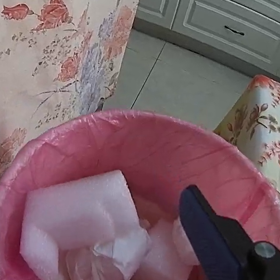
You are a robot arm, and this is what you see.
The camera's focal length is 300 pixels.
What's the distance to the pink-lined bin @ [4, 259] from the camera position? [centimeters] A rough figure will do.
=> 16 centimeters.
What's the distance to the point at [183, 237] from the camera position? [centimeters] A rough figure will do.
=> 29 centimeters.
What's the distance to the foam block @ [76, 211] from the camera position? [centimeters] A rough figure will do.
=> 22 centimeters.
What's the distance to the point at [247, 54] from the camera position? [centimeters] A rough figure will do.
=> 170 centimeters.
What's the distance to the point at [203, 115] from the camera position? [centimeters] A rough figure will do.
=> 142 centimeters.
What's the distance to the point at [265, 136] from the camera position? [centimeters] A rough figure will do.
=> 42 centimeters.
